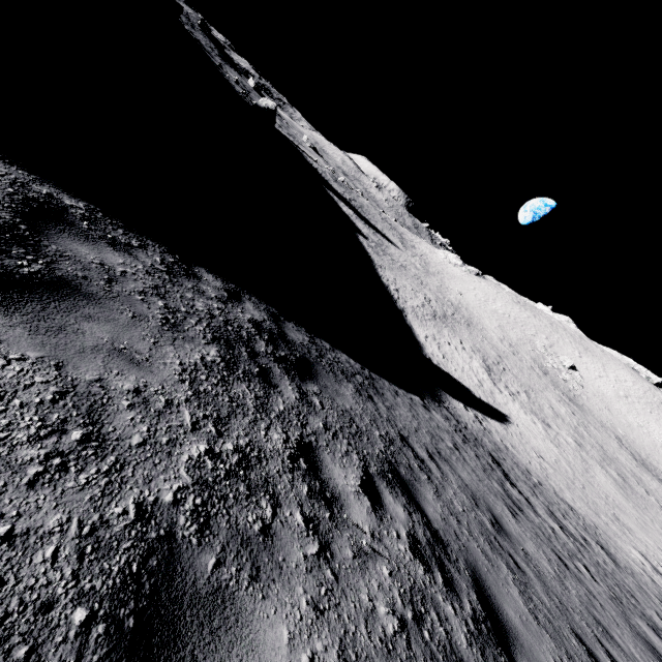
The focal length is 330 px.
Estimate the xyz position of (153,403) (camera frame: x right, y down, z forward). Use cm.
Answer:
(-144, 59, 269)

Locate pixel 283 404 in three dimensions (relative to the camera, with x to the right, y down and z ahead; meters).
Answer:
(-0.62, 0.97, 4.34)

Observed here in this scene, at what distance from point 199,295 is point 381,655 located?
4.61 meters

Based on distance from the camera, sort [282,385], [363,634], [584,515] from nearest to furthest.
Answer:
[363,634]
[282,385]
[584,515]

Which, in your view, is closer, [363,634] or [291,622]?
[291,622]

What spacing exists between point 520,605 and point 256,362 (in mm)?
5107

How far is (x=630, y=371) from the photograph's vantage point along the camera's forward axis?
63031 mm

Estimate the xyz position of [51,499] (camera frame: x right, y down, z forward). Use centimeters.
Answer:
(-142, 85, 168)

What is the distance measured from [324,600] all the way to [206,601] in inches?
37.9

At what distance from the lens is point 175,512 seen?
2.11 meters

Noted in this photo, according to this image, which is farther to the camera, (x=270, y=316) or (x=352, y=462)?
(x=270, y=316)

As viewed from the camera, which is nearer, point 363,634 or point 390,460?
point 363,634

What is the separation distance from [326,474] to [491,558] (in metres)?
3.74

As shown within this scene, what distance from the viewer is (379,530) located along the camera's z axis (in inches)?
142

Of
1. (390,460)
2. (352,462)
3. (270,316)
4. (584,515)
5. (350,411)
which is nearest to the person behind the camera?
(352,462)

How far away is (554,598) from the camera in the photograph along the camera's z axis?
611 cm

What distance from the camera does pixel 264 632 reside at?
6.36 feet

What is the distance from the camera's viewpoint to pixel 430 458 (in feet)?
25.3

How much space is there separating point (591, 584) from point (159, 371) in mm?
11893

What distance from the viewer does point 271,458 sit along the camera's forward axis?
3.27 meters

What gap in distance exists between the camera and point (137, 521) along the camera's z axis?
6.24 ft

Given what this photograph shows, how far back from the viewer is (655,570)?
16406 mm

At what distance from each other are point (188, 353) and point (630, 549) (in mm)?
24401
